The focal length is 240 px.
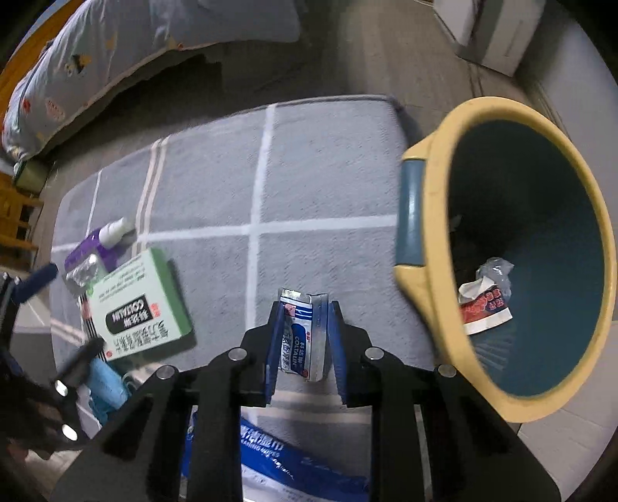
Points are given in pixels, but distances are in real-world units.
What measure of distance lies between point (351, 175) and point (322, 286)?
0.078 meters

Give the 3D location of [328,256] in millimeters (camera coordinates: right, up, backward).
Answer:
(15, -2, -150)

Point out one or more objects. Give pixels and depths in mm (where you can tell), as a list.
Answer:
- yellow-rimmed bin (425, 216): 111 mm
- small blue-and-white sachet (299, 336): 129 mm
- grey rug (328, 173): 160 mm
- blue patterned quilt (115, 50)
- wood floor (367, 58): 458 mm
- crumpled red-and-white wrapper (482, 304): 261 mm

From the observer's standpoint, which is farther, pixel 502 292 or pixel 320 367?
pixel 502 292

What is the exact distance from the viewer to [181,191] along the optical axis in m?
0.184

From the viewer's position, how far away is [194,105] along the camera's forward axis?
51.2 centimetres

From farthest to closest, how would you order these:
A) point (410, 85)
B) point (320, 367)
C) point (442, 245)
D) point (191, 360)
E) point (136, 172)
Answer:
1. point (410, 85)
2. point (136, 172)
3. point (191, 360)
4. point (320, 367)
5. point (442, 245)

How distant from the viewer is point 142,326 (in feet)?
0.479

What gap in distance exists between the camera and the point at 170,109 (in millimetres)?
531

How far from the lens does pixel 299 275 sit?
15.2 centimetres

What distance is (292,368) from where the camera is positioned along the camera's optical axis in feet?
0.426

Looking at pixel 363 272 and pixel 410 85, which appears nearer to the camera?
pixel 363 272

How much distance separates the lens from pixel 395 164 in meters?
0.151

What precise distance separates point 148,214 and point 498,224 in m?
0.444

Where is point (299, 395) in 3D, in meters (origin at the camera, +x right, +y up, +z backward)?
(-0.005, -0.095, -0.138)

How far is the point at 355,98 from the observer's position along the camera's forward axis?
0.169 m

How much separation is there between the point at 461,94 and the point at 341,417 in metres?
0.687

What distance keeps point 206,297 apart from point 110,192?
197mm
